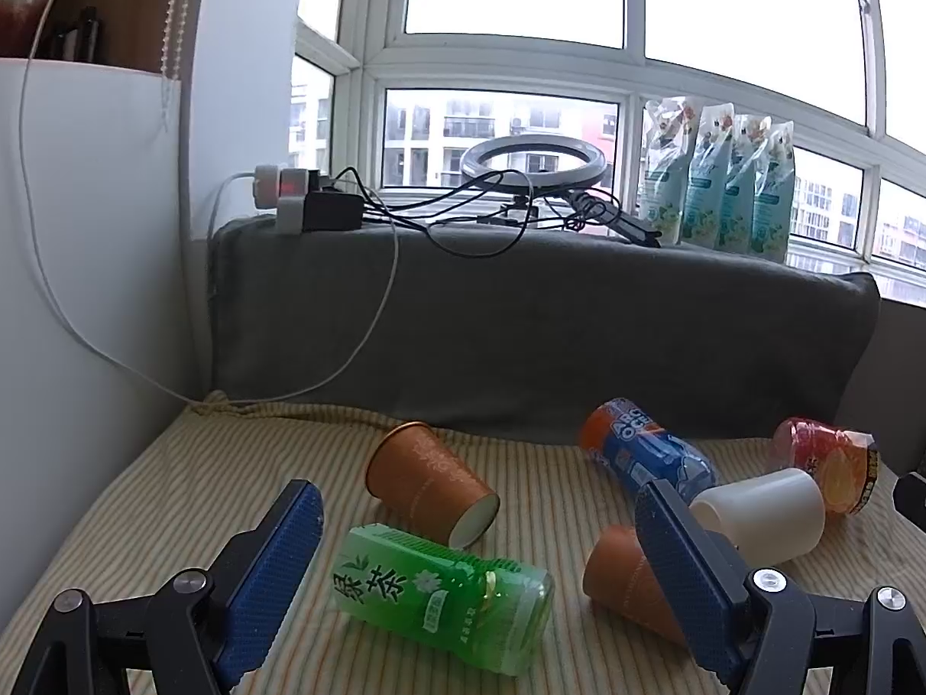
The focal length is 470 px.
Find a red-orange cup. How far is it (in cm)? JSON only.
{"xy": [443, 504], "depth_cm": 29.8}
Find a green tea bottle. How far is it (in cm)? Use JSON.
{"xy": [451, 600], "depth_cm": 21.3}
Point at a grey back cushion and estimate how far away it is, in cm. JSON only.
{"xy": [511, 345], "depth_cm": 47.7}
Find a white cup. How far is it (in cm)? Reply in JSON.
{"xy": [770, 518], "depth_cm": 25.8}
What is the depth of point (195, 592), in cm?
6.6
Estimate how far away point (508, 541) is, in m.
0.328
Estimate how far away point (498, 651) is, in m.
0.196
